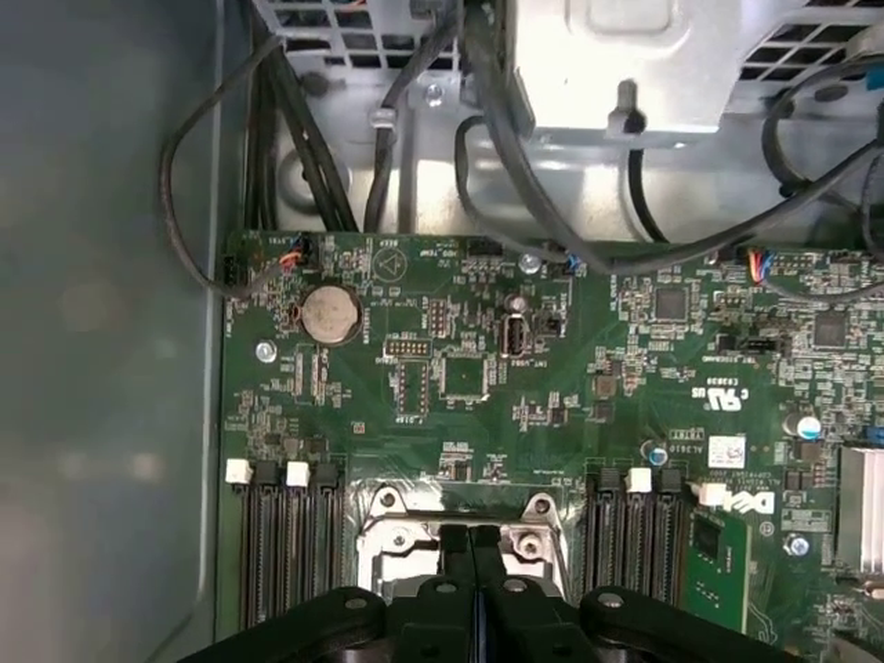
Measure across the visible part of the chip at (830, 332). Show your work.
True span ≈ 1.3 cm
Edges: (830, 311), (830, 347)
Apparent span = 347 - 311 = 36 px
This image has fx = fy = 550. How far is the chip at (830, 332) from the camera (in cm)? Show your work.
Distance = focal length × true span / apparent span = 550 × 1.3 / 36 = 19.9 cm
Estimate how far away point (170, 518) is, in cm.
17.1
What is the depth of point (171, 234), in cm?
16.0
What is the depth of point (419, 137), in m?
0.213
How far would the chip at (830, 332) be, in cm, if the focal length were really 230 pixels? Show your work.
Distance = focal length × true span / apparent span = 230 × 1.3 / 36 = 8.3 cm
